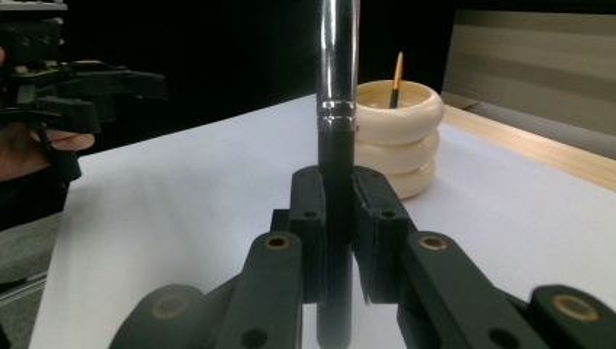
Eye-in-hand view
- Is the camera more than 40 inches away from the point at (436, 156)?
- No.
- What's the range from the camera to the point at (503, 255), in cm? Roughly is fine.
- Approximately 25 centimeters.
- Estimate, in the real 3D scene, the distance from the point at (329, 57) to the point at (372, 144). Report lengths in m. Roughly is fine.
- Approximately 0.21 meters.
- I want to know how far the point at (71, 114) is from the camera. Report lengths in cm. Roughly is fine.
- Approximately 22 centimeters.
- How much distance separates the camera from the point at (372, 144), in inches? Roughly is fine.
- Approximately 11 inches.
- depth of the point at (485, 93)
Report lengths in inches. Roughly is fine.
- Approximately 57 inches.
